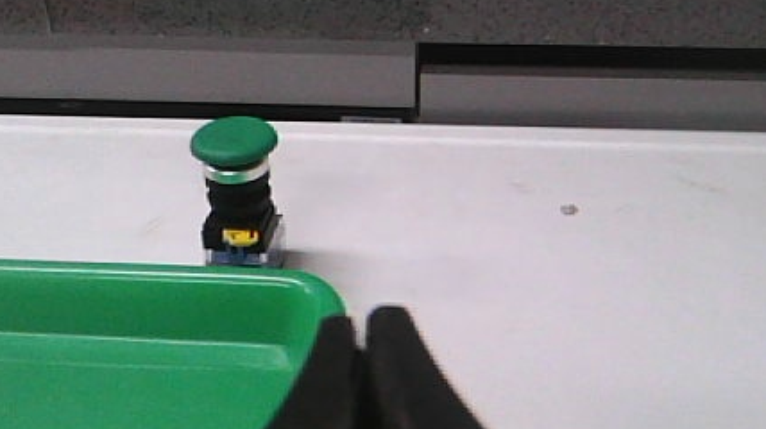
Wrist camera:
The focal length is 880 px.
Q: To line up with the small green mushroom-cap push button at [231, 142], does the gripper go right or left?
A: left
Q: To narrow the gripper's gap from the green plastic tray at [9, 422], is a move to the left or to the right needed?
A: left
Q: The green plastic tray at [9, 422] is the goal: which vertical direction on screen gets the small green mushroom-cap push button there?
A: down
